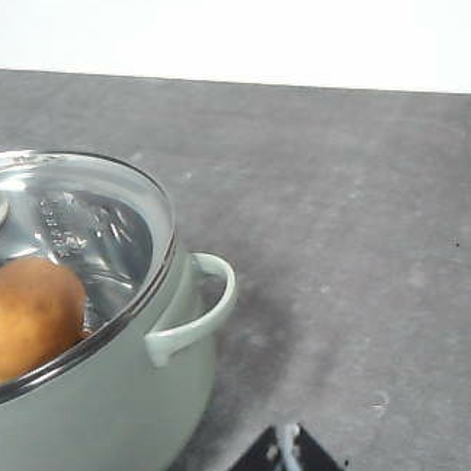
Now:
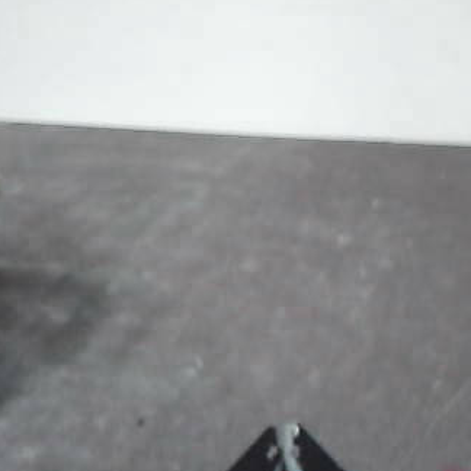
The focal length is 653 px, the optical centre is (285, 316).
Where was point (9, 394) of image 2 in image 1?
[234, 427]
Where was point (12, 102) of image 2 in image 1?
[161, 59]
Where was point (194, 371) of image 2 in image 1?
[382, 408]
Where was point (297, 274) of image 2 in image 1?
[464, 290]
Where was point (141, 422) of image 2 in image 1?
[347, 462]
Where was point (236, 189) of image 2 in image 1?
[392, 174]
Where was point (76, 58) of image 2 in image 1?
[222, 16]
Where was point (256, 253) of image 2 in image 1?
[422, 263]
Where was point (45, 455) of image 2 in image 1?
out of view
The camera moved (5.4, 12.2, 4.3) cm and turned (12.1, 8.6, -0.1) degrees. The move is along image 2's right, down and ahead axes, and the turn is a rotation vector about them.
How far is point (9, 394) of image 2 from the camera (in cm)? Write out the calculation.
Same point in image 1: (234, 427)
Lens distortion: small
Without the rotation = (234, 427) rotated by (-12.1, -8.6, 0.1) degrees = (126, 581)
Parallax in y = 581 − 394 = 187 px
Pixels from centre = 581 − 316 = 265 px
Depth = (focal length × move down − pixels from centre × move ahead) / parallax = (653 × 12.2 − 265 × 4.3) / 187 = (7966.6 − 1139.5) / 187 = 6827.1 / 187 = 36.5 cm
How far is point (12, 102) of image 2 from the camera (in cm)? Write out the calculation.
Same point in image 1: (161, 59)
Lens distortion: small
Without the rotation = (161, 59) rotated by (-12.1, -8.6, 0.1) degrees = (66, 201)
Parallax in y = 201 − 102 = 99 px
Pixels from centre = 201 − 316 = -115 px
Depth = (focal length × move down − pixels from centre × move ahead) / parallax = (653 × 12.2 − (-115) × 4.3) / 99 = (7966.6 − (-494.5)) / 99 = 8461.1 / 99 = 85.5 cm
